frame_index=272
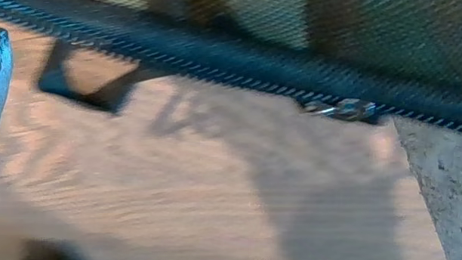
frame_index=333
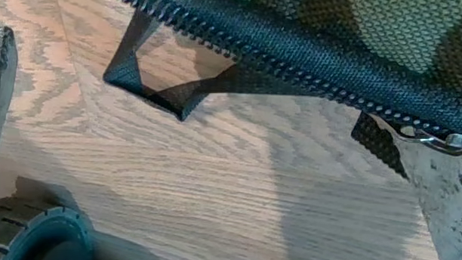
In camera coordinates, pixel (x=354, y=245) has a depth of 341 mm.
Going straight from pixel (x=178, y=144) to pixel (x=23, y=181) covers 184 mm.
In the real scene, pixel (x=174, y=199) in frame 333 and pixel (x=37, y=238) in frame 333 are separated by 112 mm, point to point.
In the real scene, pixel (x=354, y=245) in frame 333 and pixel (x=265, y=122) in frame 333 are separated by 102 mm, point to point.
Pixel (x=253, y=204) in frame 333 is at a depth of 350 mm.
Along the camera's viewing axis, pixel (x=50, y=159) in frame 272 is 368 mm out.
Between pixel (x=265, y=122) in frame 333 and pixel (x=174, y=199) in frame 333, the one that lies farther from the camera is pixel (x=174, y=199) in frame 333.
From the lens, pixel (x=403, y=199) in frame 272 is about 315 mm away.
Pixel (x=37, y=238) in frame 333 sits 372 mm from the camera.
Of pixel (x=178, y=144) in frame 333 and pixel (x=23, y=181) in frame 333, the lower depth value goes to pixel (x=178, y=144) in frame 333.
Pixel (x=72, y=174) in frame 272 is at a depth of 371 mm.
